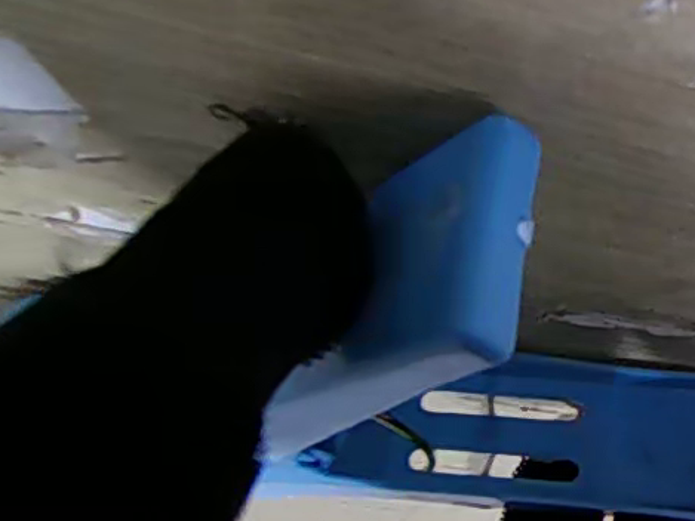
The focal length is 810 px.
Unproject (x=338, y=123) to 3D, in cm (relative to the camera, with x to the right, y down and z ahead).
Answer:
(-0.1, -1.7, 10.2)

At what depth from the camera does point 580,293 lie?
12.7cm

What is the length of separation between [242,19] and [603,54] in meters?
0.038

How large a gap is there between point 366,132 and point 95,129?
36 mm

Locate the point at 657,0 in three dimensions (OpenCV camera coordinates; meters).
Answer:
(0.029, -0.025, 0.072)

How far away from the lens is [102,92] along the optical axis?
108 mm

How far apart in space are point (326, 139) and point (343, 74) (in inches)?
0.53

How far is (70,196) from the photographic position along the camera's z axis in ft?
0.436

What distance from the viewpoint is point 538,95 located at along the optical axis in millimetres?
88

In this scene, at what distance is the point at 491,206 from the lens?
0.282 ft

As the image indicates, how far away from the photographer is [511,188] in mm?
87

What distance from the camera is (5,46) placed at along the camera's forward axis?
10.4 centimetres

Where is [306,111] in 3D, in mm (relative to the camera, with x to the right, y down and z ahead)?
(-4, -18, 101)

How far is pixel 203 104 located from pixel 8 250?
65 mm

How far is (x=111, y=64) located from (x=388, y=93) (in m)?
0.031

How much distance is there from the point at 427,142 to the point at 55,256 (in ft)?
0.258

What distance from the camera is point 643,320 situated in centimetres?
13.1

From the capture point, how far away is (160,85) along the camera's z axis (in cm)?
10.4
